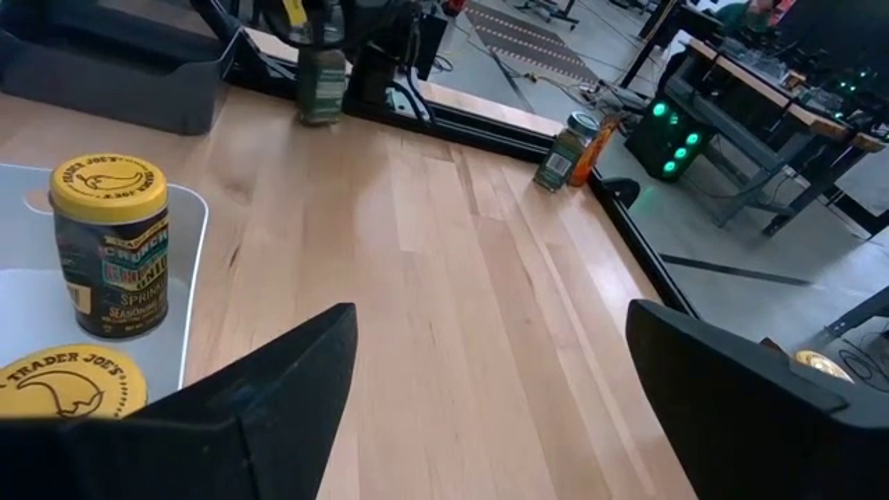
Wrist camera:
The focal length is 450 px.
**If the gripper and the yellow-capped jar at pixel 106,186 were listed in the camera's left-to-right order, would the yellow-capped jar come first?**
Yes

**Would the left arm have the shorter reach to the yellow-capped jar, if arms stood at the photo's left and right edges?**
Yes

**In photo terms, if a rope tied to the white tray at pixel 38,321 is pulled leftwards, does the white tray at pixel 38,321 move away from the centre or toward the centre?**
Away from the centre

